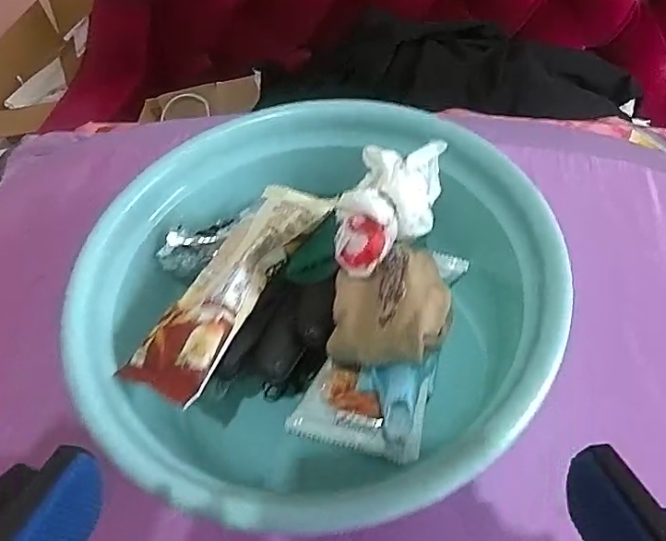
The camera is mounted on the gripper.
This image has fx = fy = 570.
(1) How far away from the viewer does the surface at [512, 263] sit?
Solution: approximately 305 millimetres
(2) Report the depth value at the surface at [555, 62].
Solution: approximately 852 millimetres
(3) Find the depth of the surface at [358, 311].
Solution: approximately 280 millimetres
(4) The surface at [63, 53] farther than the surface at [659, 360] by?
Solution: approximately 626 millimetres
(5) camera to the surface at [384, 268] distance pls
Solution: approximately 293 millimetres
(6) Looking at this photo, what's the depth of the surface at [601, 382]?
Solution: approximately 317 millimetres
